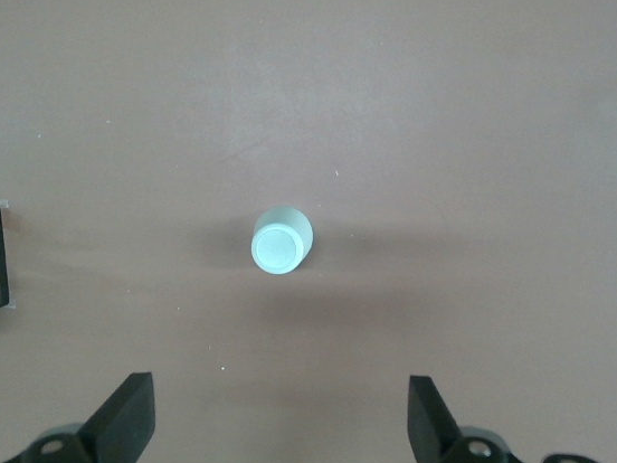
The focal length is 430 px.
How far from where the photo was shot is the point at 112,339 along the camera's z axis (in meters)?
0.57

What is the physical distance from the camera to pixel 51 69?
0.52m

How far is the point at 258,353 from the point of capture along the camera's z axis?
22.58 inches

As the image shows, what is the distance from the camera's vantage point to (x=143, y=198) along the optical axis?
0.54 m

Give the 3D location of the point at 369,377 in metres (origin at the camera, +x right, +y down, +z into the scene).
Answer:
(0.081, 0.194, 0.575)

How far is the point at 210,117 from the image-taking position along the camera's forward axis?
1.721 feet

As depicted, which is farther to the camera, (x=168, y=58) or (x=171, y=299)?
(x=171, y=299)

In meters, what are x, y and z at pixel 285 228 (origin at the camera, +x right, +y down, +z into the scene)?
(-0.024, -0.003, 0.461)

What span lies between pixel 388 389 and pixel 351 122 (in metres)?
0.35

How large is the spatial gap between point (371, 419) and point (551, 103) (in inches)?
18.30

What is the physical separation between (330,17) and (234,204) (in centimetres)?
25.0

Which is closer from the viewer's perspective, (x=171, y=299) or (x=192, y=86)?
(x=192, y=86)

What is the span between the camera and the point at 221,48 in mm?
511

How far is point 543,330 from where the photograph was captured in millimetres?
558

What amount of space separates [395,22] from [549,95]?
0.671ft

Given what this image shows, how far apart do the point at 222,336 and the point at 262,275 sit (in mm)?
98

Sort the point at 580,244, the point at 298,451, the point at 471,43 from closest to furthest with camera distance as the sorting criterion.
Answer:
1. the point at 471,43
2. the point at 580,244
3. the point at 298,451

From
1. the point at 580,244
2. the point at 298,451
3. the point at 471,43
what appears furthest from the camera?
the point at 298,451

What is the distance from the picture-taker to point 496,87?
20.08 inches

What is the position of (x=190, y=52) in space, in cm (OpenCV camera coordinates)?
(-14.0, -21.3, 51.2)

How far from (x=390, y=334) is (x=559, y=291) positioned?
8.82 inches

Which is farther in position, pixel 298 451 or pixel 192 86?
pixel 298 451

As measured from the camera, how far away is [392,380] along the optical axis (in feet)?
1.89
